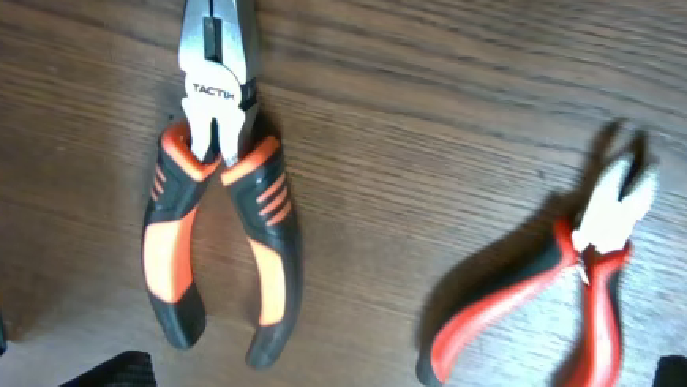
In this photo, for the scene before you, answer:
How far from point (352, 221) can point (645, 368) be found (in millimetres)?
117

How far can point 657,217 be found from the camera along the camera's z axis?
0.467 ft

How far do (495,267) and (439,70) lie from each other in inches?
2.71

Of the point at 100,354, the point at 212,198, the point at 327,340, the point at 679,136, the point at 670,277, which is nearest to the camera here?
the point at 679,136

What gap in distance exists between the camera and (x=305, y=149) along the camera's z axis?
0.16 m

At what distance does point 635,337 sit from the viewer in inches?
6.51

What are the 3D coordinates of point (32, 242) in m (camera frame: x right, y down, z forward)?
(-0.120, 0.019, 0.214)

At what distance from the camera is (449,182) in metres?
0.15

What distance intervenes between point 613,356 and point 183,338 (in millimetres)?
152

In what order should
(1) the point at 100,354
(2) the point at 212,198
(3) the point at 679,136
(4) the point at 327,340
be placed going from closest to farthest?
(3) the point at 679,136 → (2) the point at 212,198 → (4) the point at 327,340 → (1) the point at 100,354

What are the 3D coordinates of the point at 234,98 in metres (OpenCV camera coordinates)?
(-0.029, -0.026, 0.143)

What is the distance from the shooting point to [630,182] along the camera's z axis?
0.444 ft

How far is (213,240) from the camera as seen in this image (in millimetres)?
190

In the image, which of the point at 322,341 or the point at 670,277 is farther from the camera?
the point at 322,341

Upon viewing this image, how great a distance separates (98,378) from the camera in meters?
0.08

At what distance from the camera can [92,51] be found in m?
0.16

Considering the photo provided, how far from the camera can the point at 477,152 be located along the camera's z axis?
0.483 feet

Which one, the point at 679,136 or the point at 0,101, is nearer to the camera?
the point at 679,136

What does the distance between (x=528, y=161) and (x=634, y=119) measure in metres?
0.03

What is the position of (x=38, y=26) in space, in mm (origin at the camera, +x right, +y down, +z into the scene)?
(-90, -50, 164)

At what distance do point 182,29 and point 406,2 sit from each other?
58 millimetres

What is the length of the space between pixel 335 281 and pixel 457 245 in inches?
1.85

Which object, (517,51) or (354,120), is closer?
(517,51)
